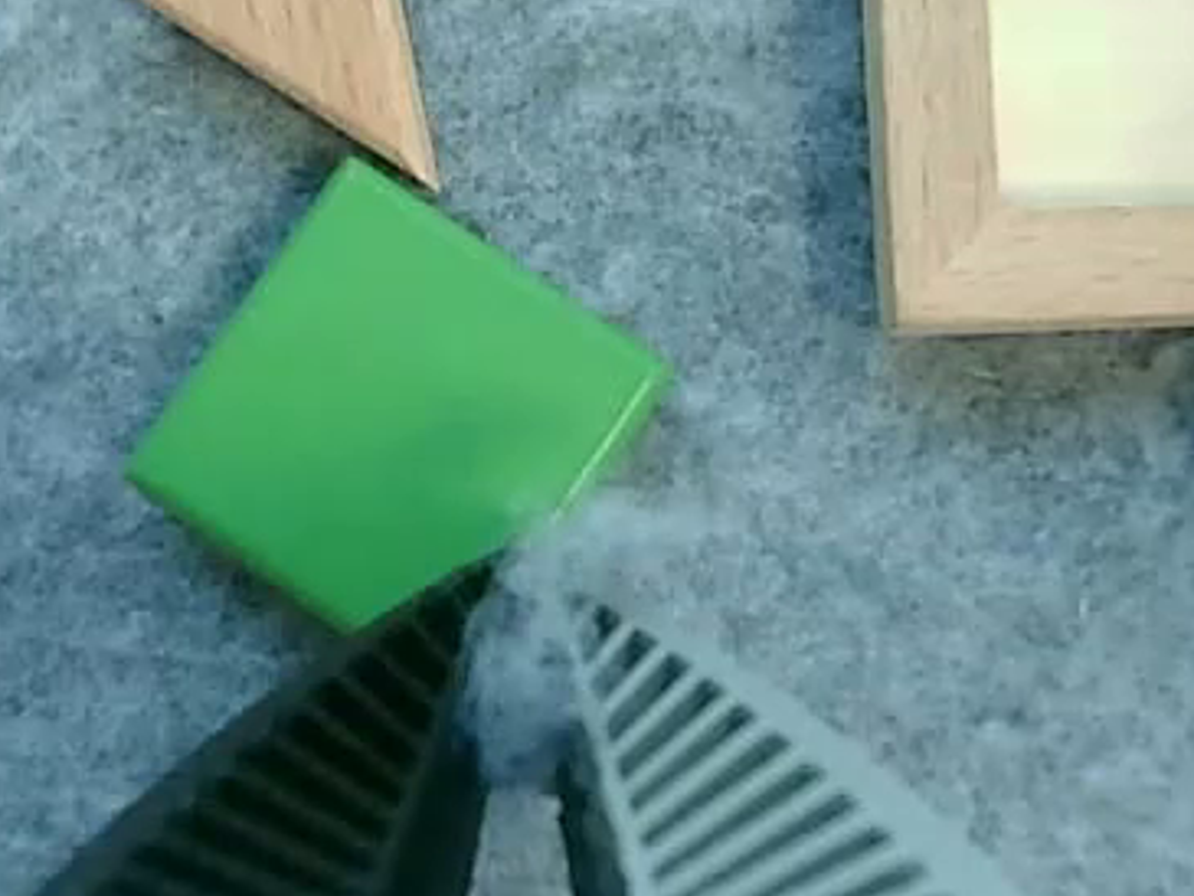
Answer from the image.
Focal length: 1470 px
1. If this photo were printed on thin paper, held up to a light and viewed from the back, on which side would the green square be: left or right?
Right.
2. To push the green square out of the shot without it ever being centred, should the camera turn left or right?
Right.
